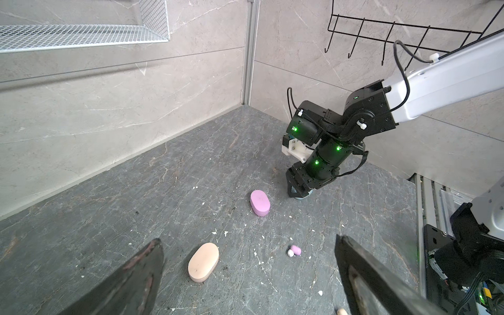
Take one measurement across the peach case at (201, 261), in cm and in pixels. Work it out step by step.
True span ~ 4.4 cm
Opposite edges: (193, 255), (213, 269)
Span in the image = sqrt((213 - 193)**2 + (269 - 255)**2) = 24 px
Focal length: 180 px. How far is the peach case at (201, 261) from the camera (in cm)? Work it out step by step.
Distance from the camera = focal length * true span / span in the image = 180 * 4.4 / 24 = 33.0 cm
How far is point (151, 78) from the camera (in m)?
0.499
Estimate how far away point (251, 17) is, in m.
0.694
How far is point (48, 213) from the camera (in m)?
0.367
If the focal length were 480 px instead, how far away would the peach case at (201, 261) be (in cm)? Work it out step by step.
Distance from the camera = focal length * true span / span in the image = 480 * 4.4 / 24 = 88.0 cm
